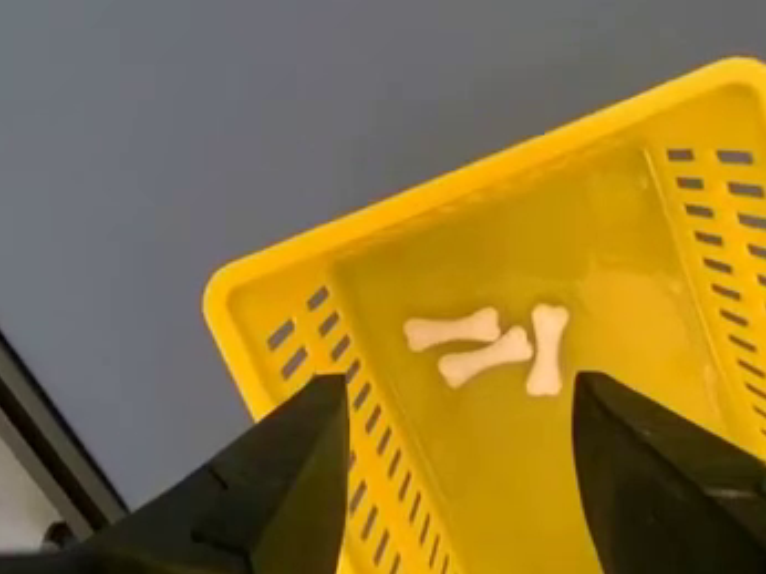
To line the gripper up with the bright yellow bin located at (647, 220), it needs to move 5 cm right.
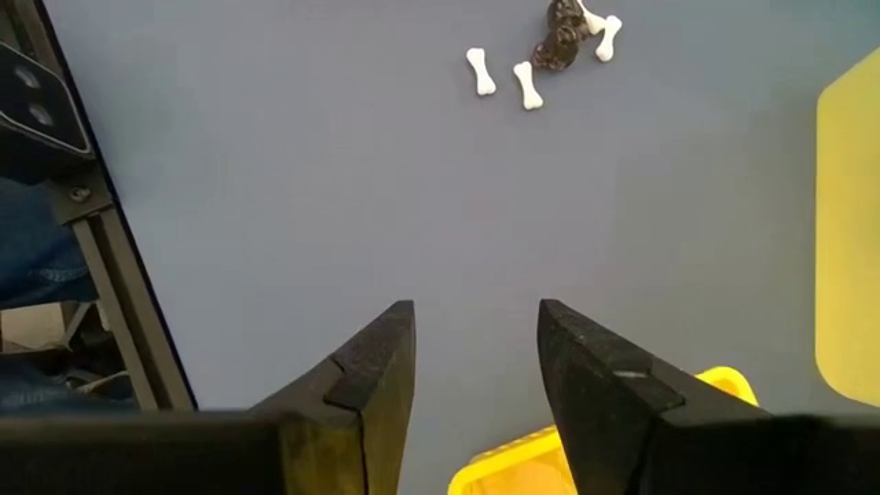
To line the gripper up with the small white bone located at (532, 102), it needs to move 4 cm right.
